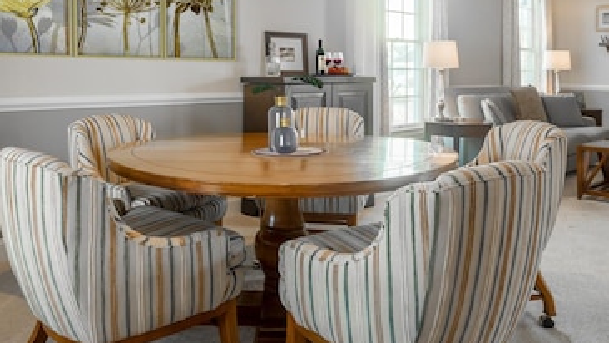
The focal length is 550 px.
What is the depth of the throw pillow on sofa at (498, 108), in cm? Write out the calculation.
Edges: (482, 110), (514, 110)
Actual size ≈ 31.0 cm
Apparent size = 514 - 482 = 32 px
Distance from the camera = focal length · actual size / apparent size = 550 · 31.0 / 32 = 532.8 cm
